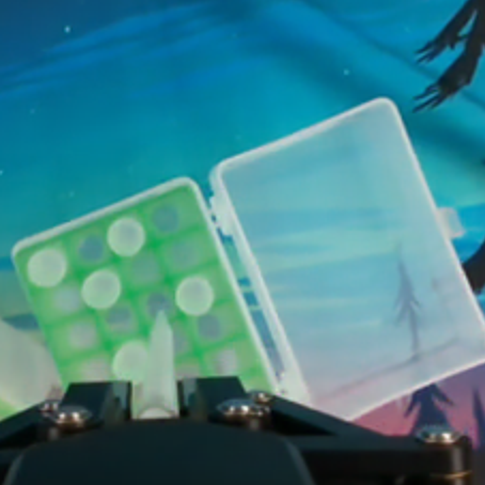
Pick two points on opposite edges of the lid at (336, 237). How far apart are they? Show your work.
True size ≈ 15.9 cm
Opposite edges: (293, 134), (402, 394)
Size in pixels = √((402 − 293)² + (394 − 134)²) = 282 px
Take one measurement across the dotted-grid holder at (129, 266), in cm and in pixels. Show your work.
True size ≈ 8.5 cm
Opposite edges: (52, 353), (234, 280)
Size in pixels = √((234 − 52)² + (353 − 280)²) = 196 px
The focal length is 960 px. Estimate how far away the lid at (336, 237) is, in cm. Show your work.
Depth = focal length × true size ÷ size in pixels = 960 × 15.9 ÷ 282 = 54.1 cm
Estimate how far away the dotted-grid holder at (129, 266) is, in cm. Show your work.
Depth = focal length × true size ÷ size in pixels = 960 × 8.5 ÷ 196 = 41.6 cm
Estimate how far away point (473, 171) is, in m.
0.541
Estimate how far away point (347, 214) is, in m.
0.546
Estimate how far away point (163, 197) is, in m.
0.413
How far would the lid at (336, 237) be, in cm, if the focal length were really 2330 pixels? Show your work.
Depth = focal length × true size ÷ size in pixels = 2330 × 15.9 ÷ 282 = 131.4 cm
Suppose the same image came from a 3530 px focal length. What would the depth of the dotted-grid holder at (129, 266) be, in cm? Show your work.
Depth = focal length × true size ÷ size in pixels = 3530 × 8.5 ÷ 196 = 153.1 cm
